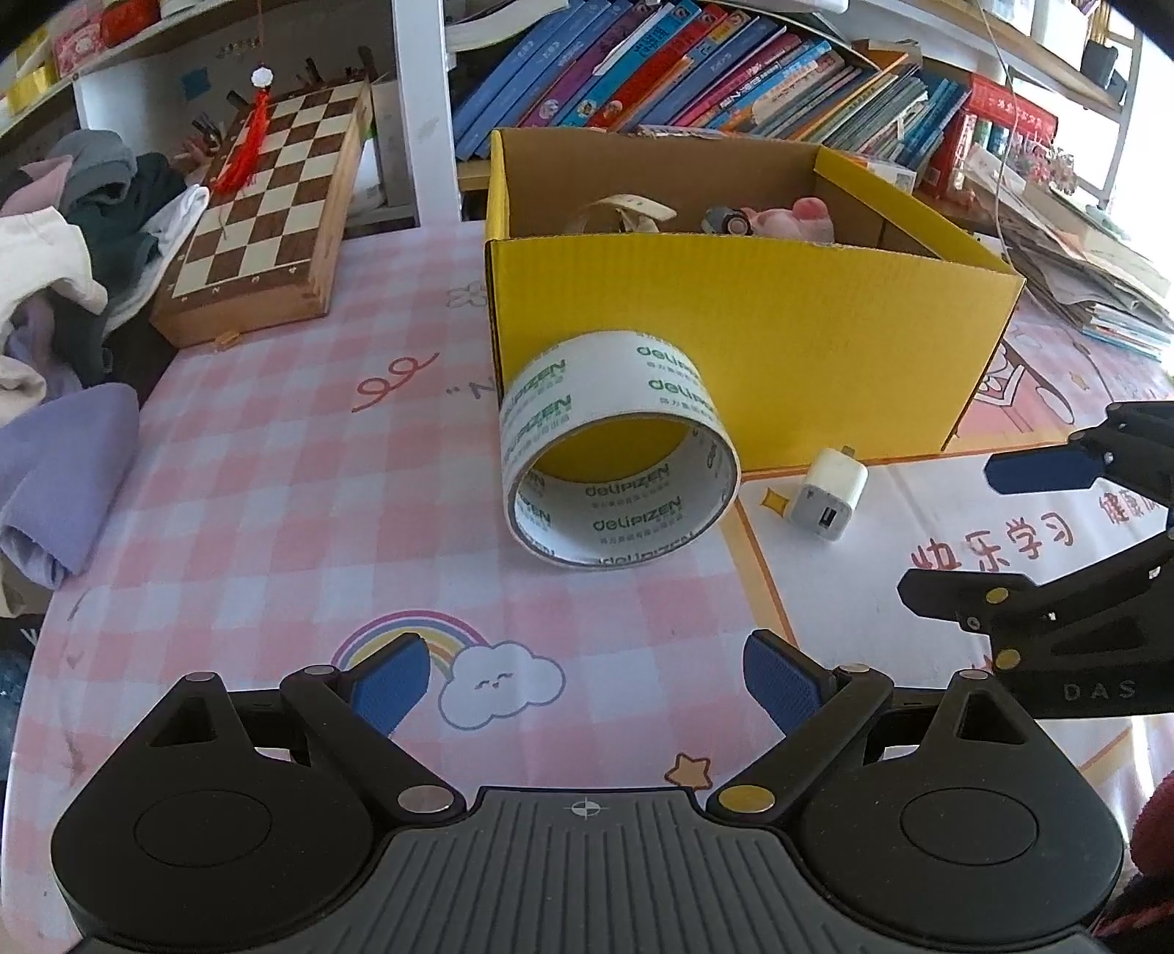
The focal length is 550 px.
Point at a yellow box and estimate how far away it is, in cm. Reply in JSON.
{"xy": [862, 343], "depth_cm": 19.8}
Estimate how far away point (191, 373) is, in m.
0.311
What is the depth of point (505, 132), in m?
0.287
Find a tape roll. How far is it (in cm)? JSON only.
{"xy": [593, 379], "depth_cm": 16.7}
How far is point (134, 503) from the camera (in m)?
0.234
